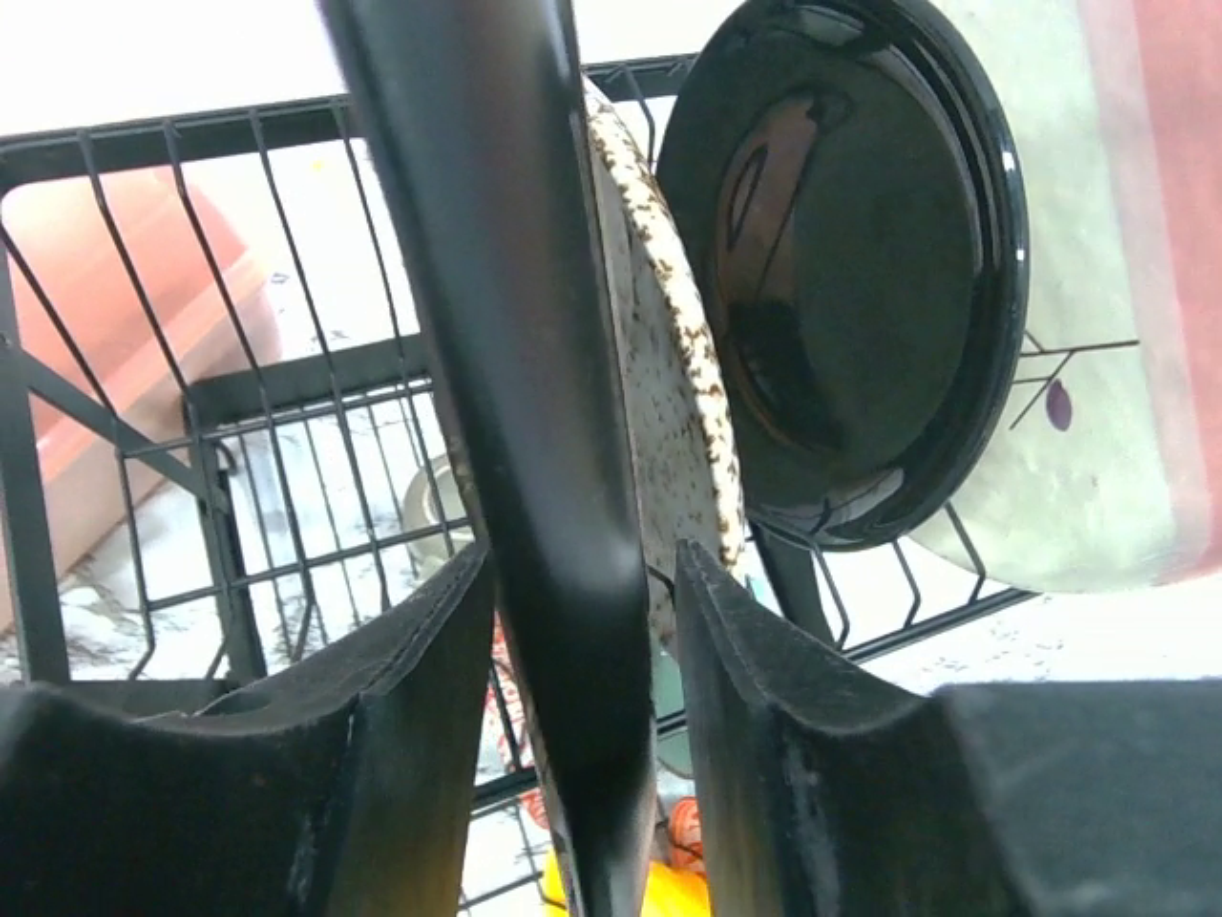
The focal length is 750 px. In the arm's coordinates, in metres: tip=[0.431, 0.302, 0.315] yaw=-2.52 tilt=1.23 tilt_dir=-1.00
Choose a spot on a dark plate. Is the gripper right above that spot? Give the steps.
Dark plate: pixel (516, 287)
Where the gripper would land: (585, 561)
Offset right in the image ≈ -0.015 m
Offset up in the image ≈ 0.020 m
Image right, in the arm's axes = (cos(yaw), sin(yaw)) = (cos(-2.52), sin(-2.52)) = (-0.813, -0.582)
Image up, in the arm's axes = (-sin(yaw), cos(yaw)) = (0.582, -0.813)
Move = offset right × image right + offset up × image up = -0.015 × (-0.813, -0.582) + 0.020 × (0.582, -0.813) = (0.024, -0.008) m
Target = tip + move = (0.431, 0.302) + (0.024, -0.008) = (0.455, 0.294) m
Length of the move = √(0.024² + (-0.008)²) = 0.025 m
Lined up (within 0.02 m)? 0.025 ≥ 0.02, so no
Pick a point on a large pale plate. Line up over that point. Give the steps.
Large pale plate: pixel (1091, 383)
Where the gripper would land: (585, 561)
Offset right in the image ≈ 0.119 m
Offset up in the image ≈ 0.044 m
Image right, in the arm's axes = (cos(yaw), sin(yaw)) = (cos(-2.52), sin(-2.52)) = (-0.813, -0.582)
Image up, in the arm's axes = (-sin(yaw), cos(yaw)) = (0.582, -0.813)
Move = offset right × image right + offset up × image up = 0.119 × (-0.813, -0.582) + 0.044 × (0.582, -0.813) = (-0.071, -0.105) m
Target = tip + move = (0.431, 0.302) + (-0.071, -0.105) = (0.360, 0.197) m
Length of the move = √((-0.071)² + (-0.105)²) = 0.127 m
Lined up already (within 0.02 m)? 0.127 ≥ 0.02, so no
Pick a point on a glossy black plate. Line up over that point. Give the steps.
Glossy black plate: pixel (862, 270)
Where the gripper would land: (585, 561)
Offset right in the image ≈ 0.073 m
Offset up in the image ≈ 0.082 m
Image right, in the arm's axes = (cos(yaw), sin(yaw)) = (cos(-2.52), sin(-2.52)) = (-0.813, -0.582)
Image up, in the arm's axes = (-sin(yaw), cos(yaw)) = (0.582, -0.813)
Move = offset right × image right + offset up × image up = 0.073 × (-0.813, -0.582) + 0.082 × (0.582, -0.813) = (-0.012, -0.109) m
Target = tip + move = (0.431, 0.302) + (-0.012, -0.109) = (0.419, 0.193) m
Length of the move = √((-0.012)² + (-0.109)²) = 0.110 m
Lined up already (within 0.02 m)? 0.110 ≥ 0.02, so no
